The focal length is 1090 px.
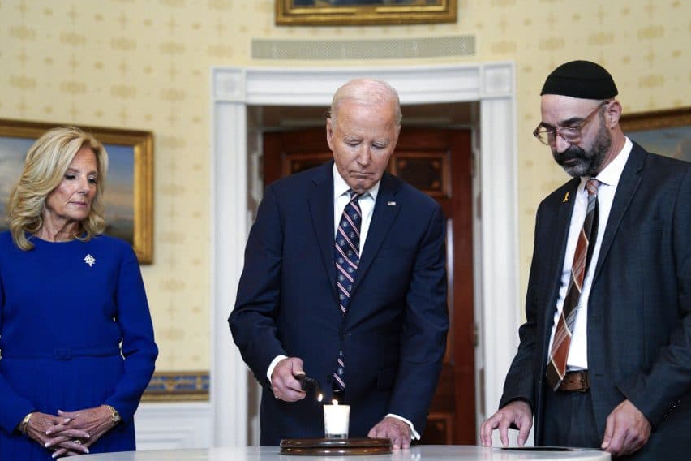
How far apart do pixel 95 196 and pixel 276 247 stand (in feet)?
2.62

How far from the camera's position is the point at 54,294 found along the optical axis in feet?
12.1

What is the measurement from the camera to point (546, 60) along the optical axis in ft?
22.1

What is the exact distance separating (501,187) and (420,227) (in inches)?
130

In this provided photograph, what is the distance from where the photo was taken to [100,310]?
374 centimetres

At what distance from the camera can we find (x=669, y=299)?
10.1ft

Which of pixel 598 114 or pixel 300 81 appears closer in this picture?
pixel 598 114

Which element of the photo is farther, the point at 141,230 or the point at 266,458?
the point at 141,230

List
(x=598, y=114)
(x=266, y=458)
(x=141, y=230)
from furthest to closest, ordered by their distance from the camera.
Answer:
(x=141, y=230) > (x=598, y=114) > (x=266, y=458)

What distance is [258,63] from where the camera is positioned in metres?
6.89

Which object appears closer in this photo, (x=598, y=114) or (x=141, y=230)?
(x=598, y=114)

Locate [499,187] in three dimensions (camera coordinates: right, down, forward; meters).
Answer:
(0.96, -0.27, 6.77)

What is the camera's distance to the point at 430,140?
24.5ft

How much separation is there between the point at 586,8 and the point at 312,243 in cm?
384

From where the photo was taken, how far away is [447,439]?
23.9 feet

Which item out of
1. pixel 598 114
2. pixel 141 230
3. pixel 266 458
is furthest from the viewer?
pixel 141 230

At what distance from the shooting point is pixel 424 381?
3329mm

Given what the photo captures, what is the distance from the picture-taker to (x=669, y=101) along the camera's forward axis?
642 cm

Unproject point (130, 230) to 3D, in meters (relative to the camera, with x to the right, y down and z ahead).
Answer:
(-1.30, 0.00, 6.57)

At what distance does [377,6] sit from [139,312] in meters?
3.66

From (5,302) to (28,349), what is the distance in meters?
0.18

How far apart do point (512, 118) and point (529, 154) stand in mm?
257

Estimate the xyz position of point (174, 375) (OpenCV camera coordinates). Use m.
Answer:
(-1.04, 0.88, 6.58)
